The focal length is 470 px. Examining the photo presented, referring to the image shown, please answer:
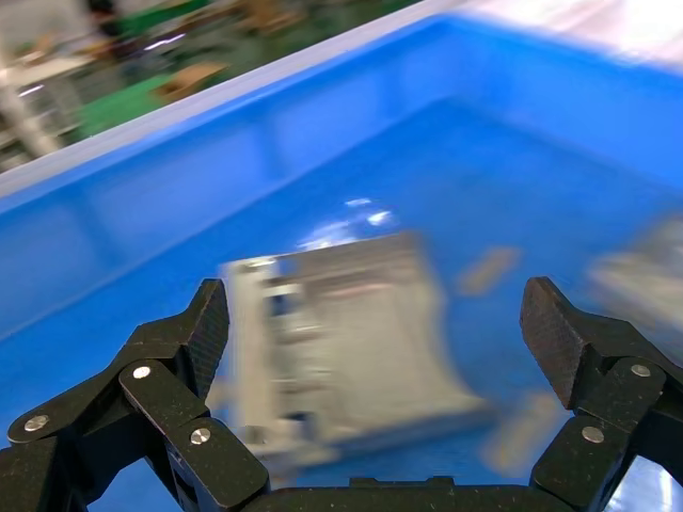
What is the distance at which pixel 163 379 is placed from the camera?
104 millimetres

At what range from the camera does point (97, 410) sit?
0.329 feet

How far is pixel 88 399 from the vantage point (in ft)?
0.33

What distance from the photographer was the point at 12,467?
82mm

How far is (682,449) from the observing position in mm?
97

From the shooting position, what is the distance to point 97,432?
9.7 cm
